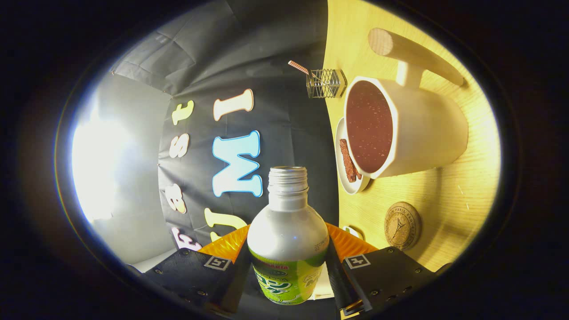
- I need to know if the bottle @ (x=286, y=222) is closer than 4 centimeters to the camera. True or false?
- false
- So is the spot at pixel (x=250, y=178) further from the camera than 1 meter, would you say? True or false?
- false
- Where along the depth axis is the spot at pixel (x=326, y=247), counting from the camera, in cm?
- 9.4 centimeters
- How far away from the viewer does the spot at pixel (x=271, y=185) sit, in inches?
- 4.0 inches
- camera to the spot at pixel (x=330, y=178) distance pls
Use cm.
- 57.6 centimeters
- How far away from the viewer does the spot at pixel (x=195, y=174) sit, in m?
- 0.724 meters
